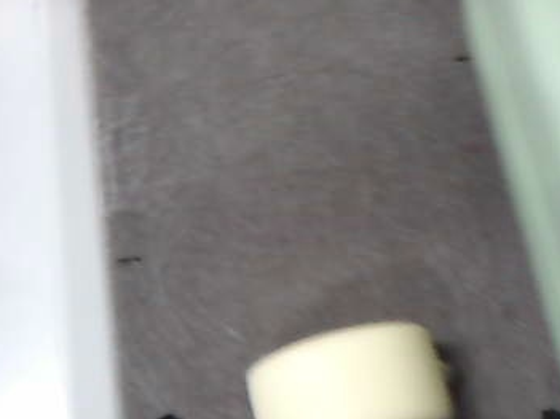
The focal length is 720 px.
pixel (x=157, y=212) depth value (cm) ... 29
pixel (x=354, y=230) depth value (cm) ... 28
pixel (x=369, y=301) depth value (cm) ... 26
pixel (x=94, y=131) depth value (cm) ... 31
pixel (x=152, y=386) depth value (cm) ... 26
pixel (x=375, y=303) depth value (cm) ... 26
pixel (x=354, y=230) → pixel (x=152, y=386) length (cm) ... 9
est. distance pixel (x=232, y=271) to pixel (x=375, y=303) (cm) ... 6
